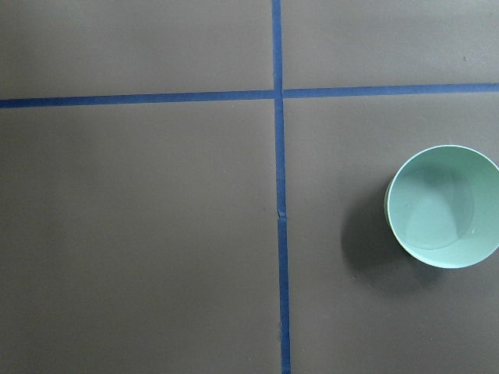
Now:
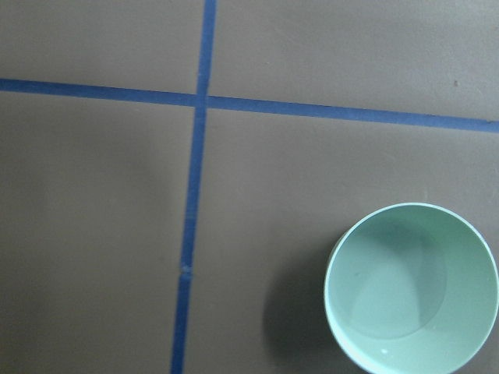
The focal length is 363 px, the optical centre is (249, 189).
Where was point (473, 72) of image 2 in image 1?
[477, 48]
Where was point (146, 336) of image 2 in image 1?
[259, 263]
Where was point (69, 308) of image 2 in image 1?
[203, 249]
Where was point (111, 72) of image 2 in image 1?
[214, 81]
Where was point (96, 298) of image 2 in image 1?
[221, 241]
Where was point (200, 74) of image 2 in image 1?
[276, 75]
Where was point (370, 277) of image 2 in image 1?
[416, 206]
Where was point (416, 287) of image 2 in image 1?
[451, 211]
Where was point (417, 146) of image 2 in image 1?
[440, 107]
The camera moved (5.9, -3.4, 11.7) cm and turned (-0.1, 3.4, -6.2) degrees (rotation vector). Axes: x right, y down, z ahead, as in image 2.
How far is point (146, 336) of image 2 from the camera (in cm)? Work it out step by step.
Match in image 1: (259, 263)
Lens distortion: small
Without the rotation = (259, 263) rotated by (0.1, -3.4, 6.2) degrees = (229, 262)
Disparity in x = 229 - 146 = 83 px
Pixels from centre = 229 - 249 = -20 px
Depth = (focal length × move right - pixels from centre × move ahead) / disparity = (363 × 5.9 - (-20) × 11.7) / 83 = (2141.7 - (-234)) / 83 = 2375.7 / 83 = 28.6 cm
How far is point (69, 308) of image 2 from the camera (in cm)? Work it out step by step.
Match in image 1: (203, 249)
Lens distortion: small
Without the rotation = (203, 249) rotated by (0.1, -3.4, 6.2) degrees = (175, 242)
Disparity in x = 175 - 69 = 106 px
Pixels from centre = 175 - 249 = -74 px
Depth = (focal length × move right - pixels from centre × move ahead) / disparity = (363 × 5.9 - (-74) × 11.7) / 106 = (2141.7 - (-865.8)) / 106 = 3007.5 / 106 = 28.4 cm
